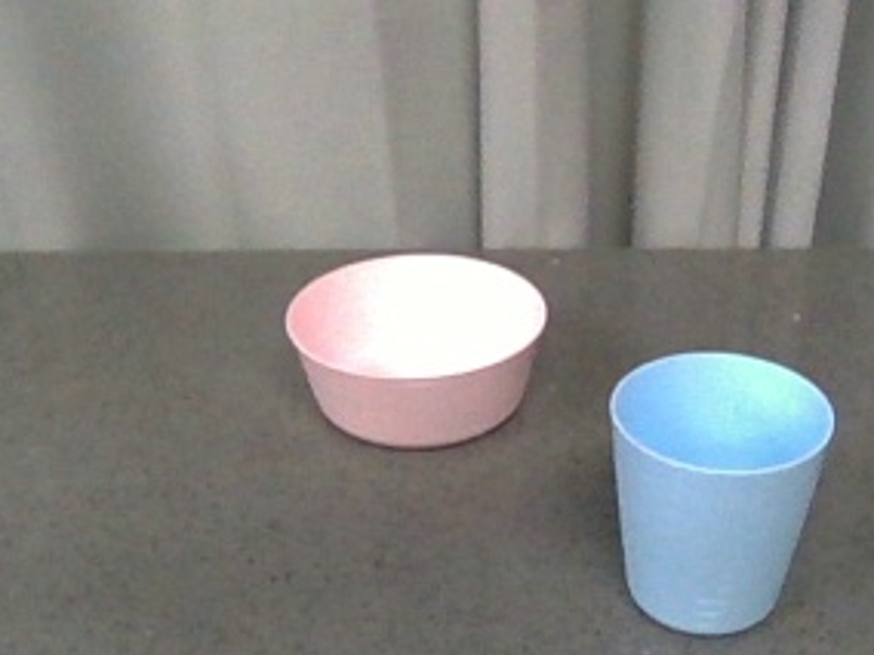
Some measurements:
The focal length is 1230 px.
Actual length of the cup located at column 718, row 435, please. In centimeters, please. The longest visible dimension of the cup located at column 718, row 435 is 10.5 centimeters.
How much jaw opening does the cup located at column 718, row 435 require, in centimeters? For the cup located at column 718, row 435, the width is 6.7 centimeters.
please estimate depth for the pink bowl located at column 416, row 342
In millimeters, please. The distance between the lens and the pink bowl located at column 416, row 342 is 638 millimeters.
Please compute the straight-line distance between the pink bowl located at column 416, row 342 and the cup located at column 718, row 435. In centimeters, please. Measured point to point, the pink bowl located at column 416, row 342 and the cup located at column 718, row 435 are 21.4 centimeters apart.
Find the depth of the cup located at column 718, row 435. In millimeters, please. Relative to the camera, the cup located at column 718, row 435 sits at a depth of 473 millimeters.
